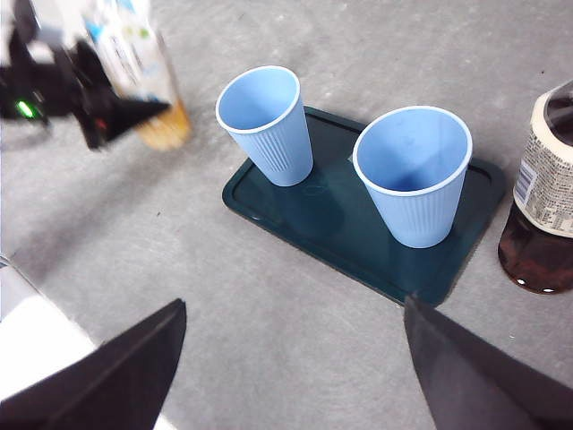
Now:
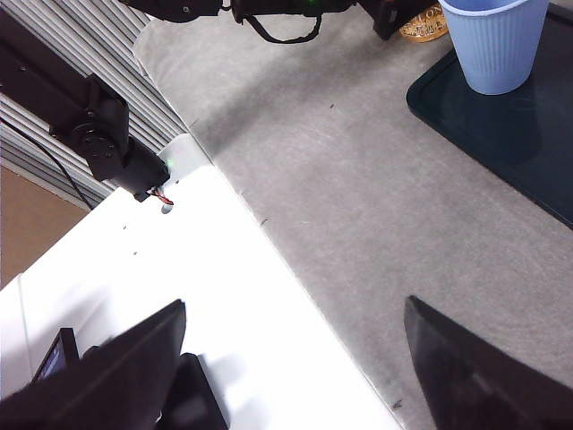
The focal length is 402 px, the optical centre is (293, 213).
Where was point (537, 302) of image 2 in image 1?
[353, 356]
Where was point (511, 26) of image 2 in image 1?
[283, 135]
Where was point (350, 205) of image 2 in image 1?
[188, 306]
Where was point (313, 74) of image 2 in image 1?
[137, 187]
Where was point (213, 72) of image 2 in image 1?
[32, 197]
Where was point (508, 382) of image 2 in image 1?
on the gripper
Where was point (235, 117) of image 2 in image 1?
[60, 240]
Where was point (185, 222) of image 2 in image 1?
[13, 366]
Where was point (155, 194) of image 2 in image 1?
out of view
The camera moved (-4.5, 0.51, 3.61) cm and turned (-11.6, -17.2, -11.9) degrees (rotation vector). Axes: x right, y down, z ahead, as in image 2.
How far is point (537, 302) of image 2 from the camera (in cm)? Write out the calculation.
In image 1: (353, 356)
Lens distortion: small
With the camera's turn undone = (353, 356) rotated by (11.6, 17.2, 11.9) degrees = (454, 299)
Shift in x = 454 - 537 = -83 px
Pixels from centre = 454 - 293 = 161 px
Depth = (focal length * move right - pixels from centre * move ahead) / shift = (402 * (-4.5) - 161 * 3.61) / (-83) = (-1809 - 581.21) / (-83) = -2390.21 / (-83) = 28.8 cm
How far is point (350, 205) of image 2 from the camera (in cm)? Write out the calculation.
In image 1: (188, 306)
Lens distortion: small
With the camera's turn undone = (188, 306) rotated by (11.6, 17.2, 11.9) degrees = (304, 211)
Shift in x = 304 - 350 = -46 px
Pixels from centre = 304 - 293 = 11 px
Depth = (focal length * move right - pixels from centre * move ahead) / shift = (402 * (-4.5) - 11 * 3.61) / (-46) = (-1809 - 39.71) / (-46) = -1848.71 / (-46) = 40.2 cm
